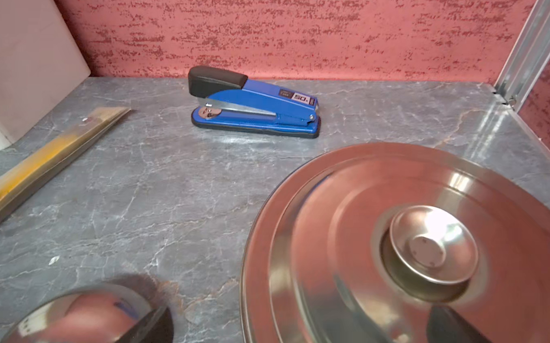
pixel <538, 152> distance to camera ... 26.8 centimetres.
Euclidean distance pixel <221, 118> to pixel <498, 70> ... 42.4 centimetres.
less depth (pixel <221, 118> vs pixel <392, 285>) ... Pixel <392, 285>.
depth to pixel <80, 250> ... 23.1 centimetres.
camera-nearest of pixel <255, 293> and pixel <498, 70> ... Pixel <255, 293>.
